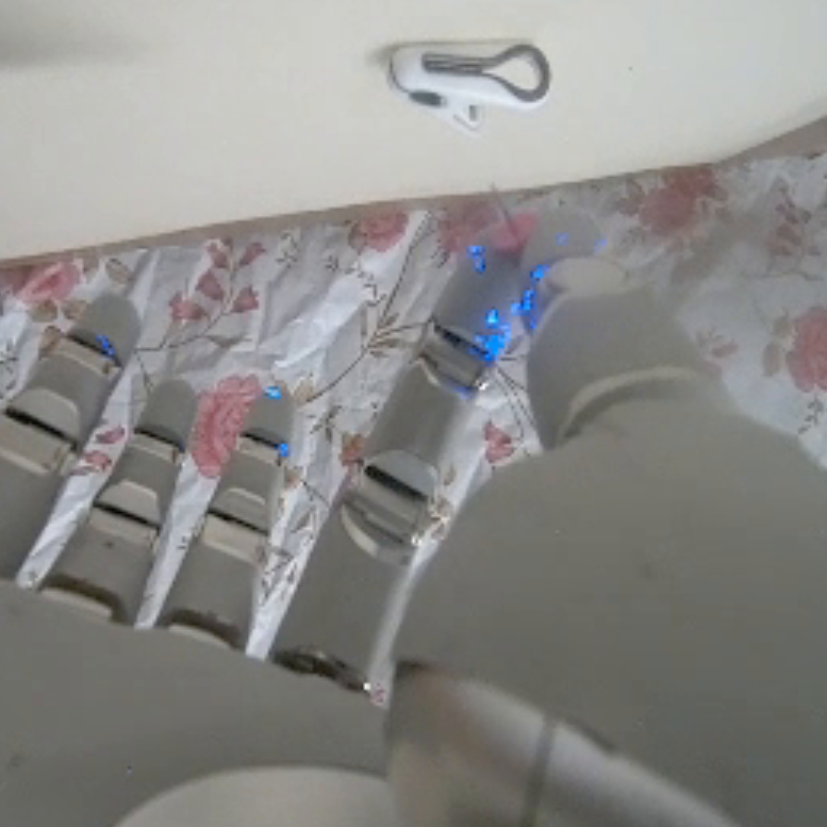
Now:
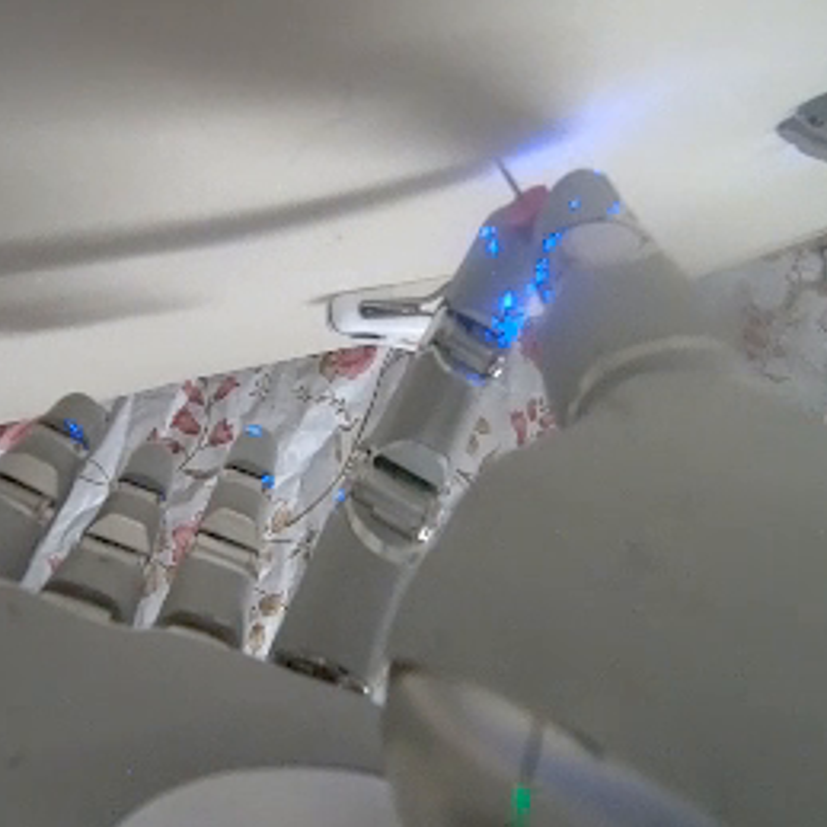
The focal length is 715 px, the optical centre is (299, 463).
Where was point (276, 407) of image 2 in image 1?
[303, 276]
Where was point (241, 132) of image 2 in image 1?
out of view
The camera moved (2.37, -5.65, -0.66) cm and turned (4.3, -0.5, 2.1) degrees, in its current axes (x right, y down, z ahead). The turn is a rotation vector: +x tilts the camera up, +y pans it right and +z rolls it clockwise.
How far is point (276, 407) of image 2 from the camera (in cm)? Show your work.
In image 1: (303, 276)
Lens distortion: small, but non-square pixels can throw off triangulation
Depth by eye: about 63.5 cm
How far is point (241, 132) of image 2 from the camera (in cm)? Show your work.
In image 1: out of view, so can't triangulate
Depth by eye: about 12.2 cm
